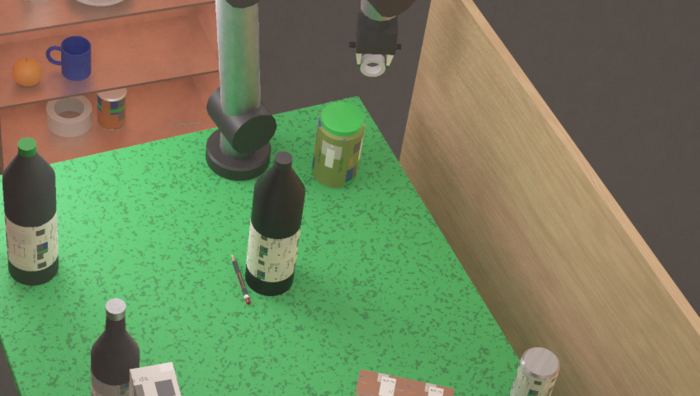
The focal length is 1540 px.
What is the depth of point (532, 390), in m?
2.576
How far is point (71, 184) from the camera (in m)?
2.882
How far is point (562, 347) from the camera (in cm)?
285.8
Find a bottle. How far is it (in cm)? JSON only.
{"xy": [275, 228], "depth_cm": 262.0}
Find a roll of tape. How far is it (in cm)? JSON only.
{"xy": [372, 70], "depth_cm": 301.2}
